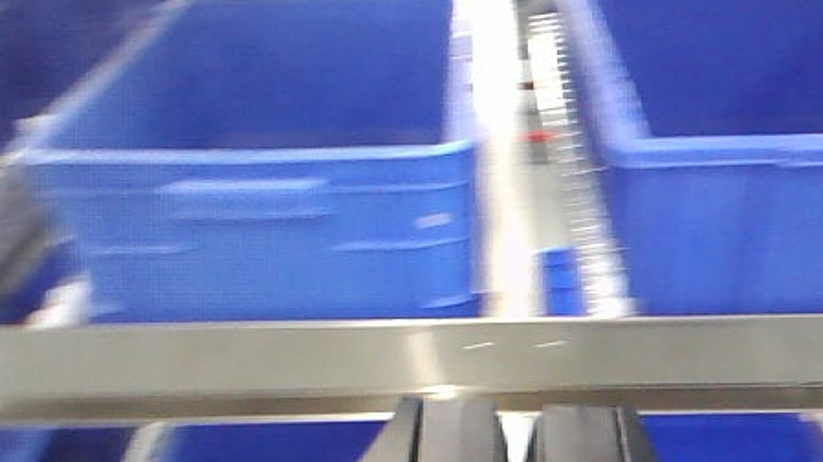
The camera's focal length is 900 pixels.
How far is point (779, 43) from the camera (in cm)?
104.8
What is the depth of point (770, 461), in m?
1.220
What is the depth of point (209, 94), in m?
1.046
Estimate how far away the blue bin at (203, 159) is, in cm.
64.0
